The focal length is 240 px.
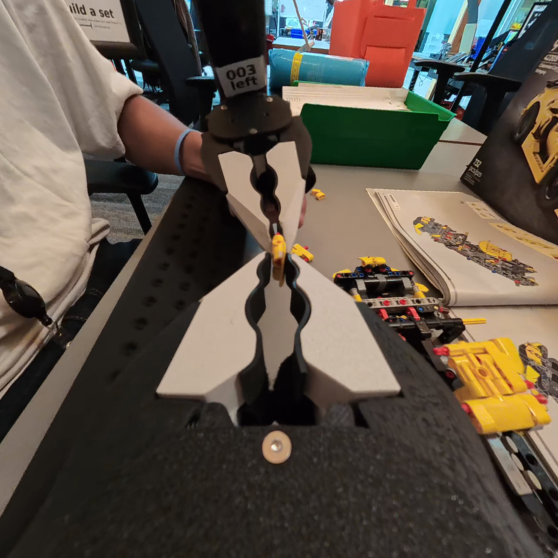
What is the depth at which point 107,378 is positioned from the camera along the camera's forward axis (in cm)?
15.9

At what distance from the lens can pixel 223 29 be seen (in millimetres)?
162

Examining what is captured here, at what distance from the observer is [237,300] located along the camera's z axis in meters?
0.096

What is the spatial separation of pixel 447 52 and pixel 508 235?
12.844 ft

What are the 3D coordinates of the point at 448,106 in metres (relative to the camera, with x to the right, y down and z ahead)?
(2.128, -2.162, 3.027)

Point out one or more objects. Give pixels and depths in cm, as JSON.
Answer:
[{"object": "yellow sub-assembly", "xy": [492, 385], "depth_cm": 13.3}, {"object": "green bin", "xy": [367, 138], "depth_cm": 45.9}]

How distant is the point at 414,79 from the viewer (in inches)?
137.44

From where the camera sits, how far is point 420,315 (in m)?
0.220

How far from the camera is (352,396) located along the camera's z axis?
0.063 m

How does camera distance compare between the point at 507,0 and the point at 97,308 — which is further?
the point at 507,0

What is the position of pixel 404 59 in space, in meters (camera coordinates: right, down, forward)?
(0.568, -0.986, 1.091)

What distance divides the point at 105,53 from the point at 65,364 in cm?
59.2

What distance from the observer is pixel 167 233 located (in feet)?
0.872

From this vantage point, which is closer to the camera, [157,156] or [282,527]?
[282,527]

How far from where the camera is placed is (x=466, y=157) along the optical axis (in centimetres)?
58.5

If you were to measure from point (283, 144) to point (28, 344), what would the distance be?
278mm

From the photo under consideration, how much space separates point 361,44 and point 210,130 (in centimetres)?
129.0

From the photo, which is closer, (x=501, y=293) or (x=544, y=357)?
(x=544, y=357)
